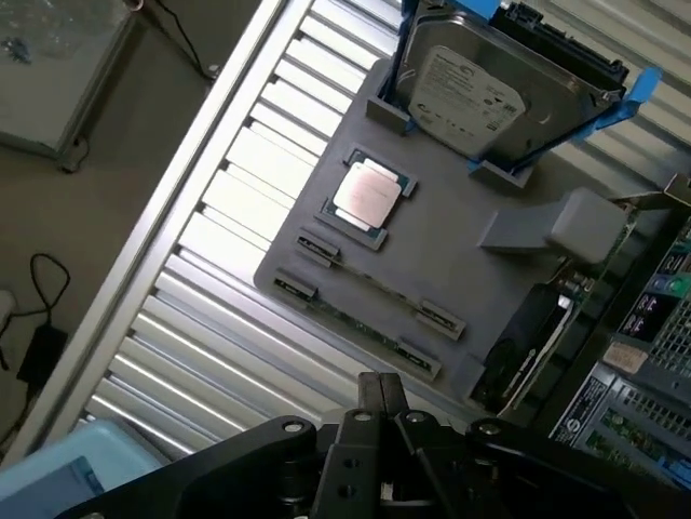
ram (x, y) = (x=362, y=324)
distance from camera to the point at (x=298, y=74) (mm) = 341
